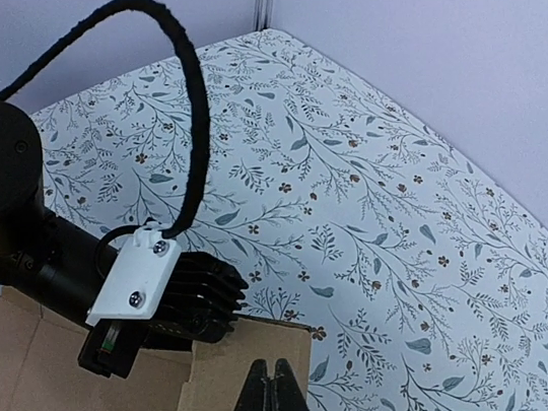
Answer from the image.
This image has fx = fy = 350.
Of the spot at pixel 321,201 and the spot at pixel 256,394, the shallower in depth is the spot at pixel 256,394.
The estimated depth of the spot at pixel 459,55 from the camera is 479 millimetres.
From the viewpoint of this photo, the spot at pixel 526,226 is 475 millimetres away.
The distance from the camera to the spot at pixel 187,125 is 513 millimetres.
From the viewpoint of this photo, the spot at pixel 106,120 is 503 millimetres away.
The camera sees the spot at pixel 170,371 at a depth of 299 millimetres.
